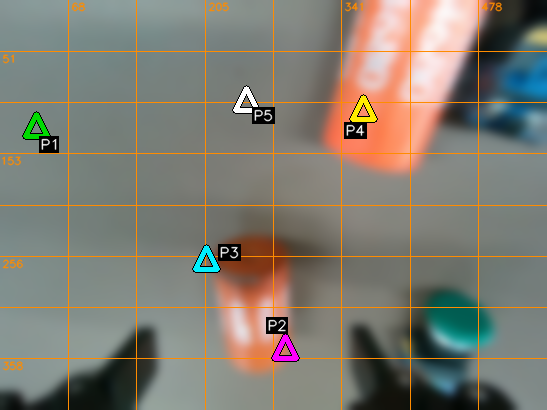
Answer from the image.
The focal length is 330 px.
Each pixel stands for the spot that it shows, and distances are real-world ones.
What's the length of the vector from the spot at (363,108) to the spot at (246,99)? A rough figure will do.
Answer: about 0.07 meters
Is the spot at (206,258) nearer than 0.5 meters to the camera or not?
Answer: yes
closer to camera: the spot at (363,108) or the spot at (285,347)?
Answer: the spot at (363,108)
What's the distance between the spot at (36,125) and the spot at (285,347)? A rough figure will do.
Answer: about 0.21 meters
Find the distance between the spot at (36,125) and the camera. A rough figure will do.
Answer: about 0.20 meters
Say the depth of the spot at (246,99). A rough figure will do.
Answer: about 0.17 meters
